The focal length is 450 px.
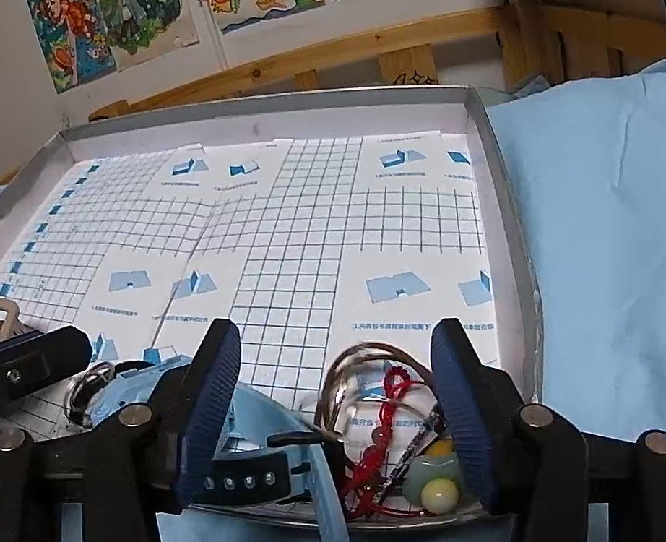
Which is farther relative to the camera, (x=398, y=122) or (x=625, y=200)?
(x=398, y=122)

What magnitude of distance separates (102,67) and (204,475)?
4.082ft

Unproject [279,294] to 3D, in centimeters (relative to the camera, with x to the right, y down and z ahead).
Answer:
(-2.5, 1.1, 21.0)

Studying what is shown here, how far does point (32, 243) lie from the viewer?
27.1 centimetres

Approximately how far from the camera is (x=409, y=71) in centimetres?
89.3

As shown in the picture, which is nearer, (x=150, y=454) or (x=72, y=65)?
(x=150, y=454)

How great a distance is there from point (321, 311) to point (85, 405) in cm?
12.2

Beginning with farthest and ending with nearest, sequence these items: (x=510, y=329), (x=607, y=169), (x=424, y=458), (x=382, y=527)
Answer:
1. (x=607, y=169)
2. (x=510, y=329)
3. (x=424, y=458)
4. (x=382, y=527)

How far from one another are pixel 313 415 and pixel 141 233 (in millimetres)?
165

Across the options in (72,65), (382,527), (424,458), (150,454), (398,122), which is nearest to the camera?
(150,454)

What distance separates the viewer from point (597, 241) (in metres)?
0.173

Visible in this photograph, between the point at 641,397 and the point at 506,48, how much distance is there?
92.0 centimetres

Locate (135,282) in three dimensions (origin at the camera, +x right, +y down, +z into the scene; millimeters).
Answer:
(-109, 9, 231)

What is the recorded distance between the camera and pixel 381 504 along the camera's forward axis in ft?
0.444

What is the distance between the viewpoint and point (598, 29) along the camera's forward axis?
520mm

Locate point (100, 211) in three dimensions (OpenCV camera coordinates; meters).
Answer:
(-0.163, -0.038, 0.281)

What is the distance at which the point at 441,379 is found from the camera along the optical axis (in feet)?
0.358

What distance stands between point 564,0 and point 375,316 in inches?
29.77

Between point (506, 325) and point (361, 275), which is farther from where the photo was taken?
point (361, 275)

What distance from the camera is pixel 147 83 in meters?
1.020

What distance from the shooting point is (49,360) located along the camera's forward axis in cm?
14.0

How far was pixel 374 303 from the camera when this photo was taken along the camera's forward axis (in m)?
0.196

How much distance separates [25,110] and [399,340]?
1.452 metres
